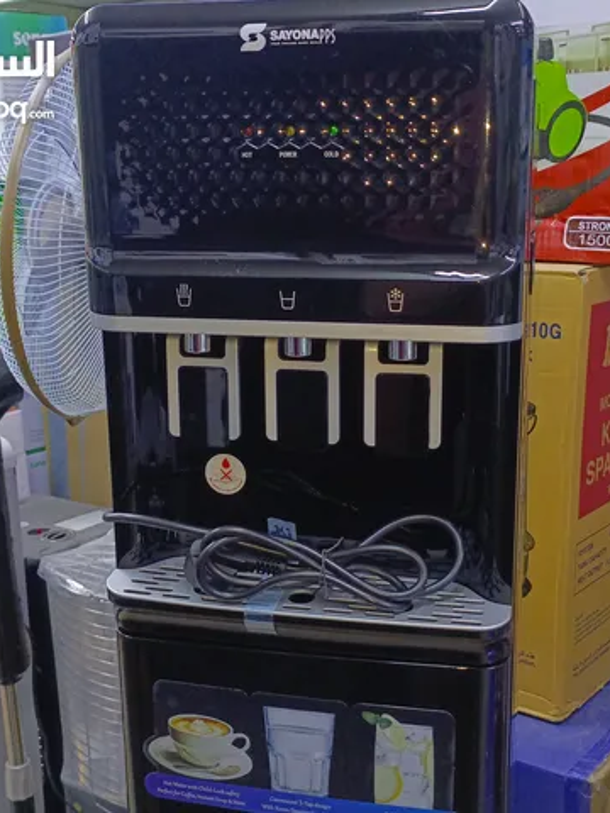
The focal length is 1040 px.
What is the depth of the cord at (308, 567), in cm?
84.8
